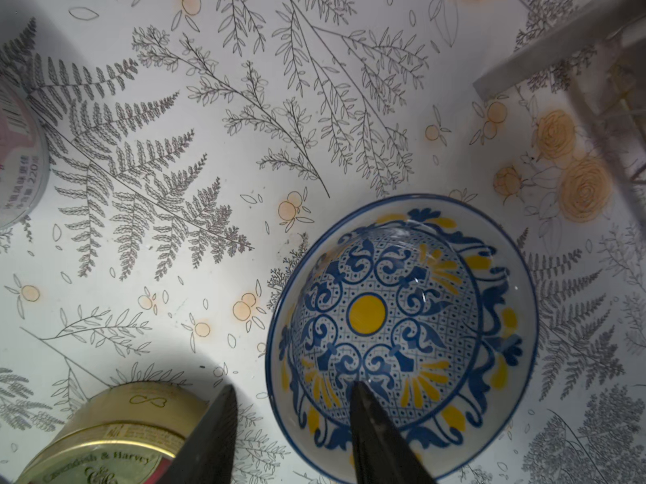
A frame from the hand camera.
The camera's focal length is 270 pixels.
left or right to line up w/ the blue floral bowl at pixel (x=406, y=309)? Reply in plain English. For the blue floral bowl at pixel (x=406, y=309), it's right.
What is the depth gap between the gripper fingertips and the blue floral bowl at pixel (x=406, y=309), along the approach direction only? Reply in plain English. About 6.5 cm along the axis.
